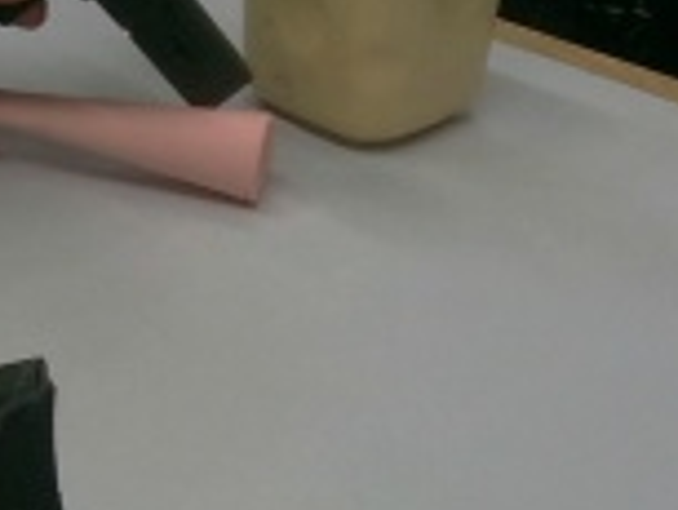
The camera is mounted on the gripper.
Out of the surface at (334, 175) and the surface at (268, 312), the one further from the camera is the surface at (334, 175).
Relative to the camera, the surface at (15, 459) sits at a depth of 3 inches.
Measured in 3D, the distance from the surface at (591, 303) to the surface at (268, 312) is 4 inches.
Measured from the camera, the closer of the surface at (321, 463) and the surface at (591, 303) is the surface at (321, 463).
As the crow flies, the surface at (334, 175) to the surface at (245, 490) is 7 inches.
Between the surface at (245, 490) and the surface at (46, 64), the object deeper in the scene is the surface at (46, 64).
